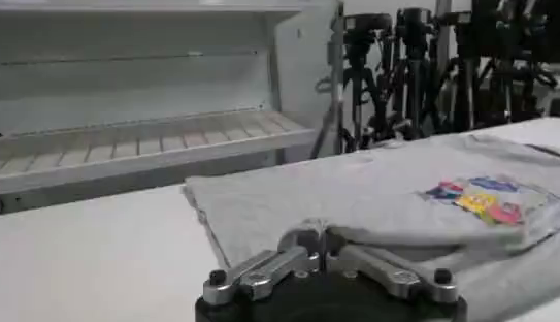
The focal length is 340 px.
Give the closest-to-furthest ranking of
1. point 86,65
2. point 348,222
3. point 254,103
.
point 348,222 < point 86,65 < point 254,103

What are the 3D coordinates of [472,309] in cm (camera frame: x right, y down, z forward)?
(14.5, 11.1, 24.7)

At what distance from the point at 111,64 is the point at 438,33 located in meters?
1.30

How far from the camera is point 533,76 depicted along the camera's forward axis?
134.1 centimetres

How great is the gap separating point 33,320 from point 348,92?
1.12 m

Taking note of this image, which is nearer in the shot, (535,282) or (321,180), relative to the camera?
(535,282)

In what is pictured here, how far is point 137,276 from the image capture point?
1.044 feet

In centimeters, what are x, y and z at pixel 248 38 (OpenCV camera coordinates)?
(-11.3, -43.8, 122.0)

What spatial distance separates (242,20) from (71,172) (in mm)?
738

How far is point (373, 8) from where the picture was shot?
1589 mm

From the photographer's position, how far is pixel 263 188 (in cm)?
47.8

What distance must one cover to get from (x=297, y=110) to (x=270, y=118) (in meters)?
0.28

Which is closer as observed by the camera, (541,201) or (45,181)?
(541,201)

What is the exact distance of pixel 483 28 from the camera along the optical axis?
1260mm

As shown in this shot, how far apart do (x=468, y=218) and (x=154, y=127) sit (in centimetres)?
98.0

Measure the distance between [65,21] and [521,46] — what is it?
168.3 cm

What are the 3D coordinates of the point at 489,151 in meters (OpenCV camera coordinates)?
(0.366, -0.017, 0.572)

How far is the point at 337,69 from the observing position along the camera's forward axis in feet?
2.83

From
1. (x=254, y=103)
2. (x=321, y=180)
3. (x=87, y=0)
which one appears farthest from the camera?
(x=254, y=103)

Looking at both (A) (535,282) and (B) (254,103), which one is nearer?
(A) (535,282)

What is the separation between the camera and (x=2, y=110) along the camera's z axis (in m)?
1.03

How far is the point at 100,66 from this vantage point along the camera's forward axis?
1086 mm

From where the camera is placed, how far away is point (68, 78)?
1.06 meters
